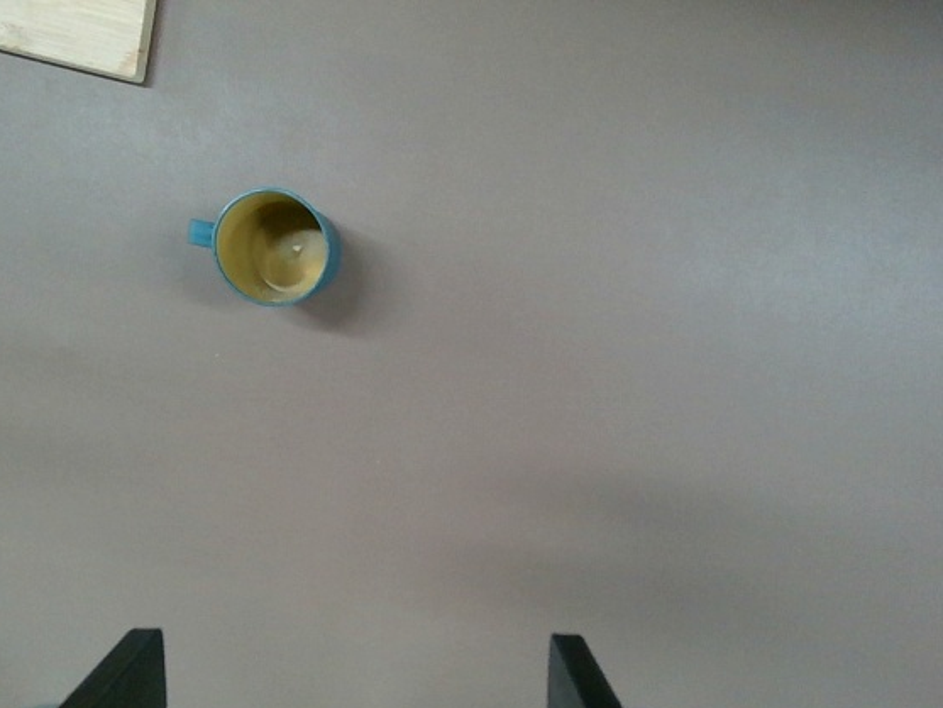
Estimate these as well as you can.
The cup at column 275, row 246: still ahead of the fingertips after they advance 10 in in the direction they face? Yes.
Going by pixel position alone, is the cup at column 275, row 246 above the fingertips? Yes.
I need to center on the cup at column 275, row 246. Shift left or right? Left.
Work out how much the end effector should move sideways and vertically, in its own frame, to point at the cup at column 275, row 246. 3.7 in to the left and 5.9 in up.
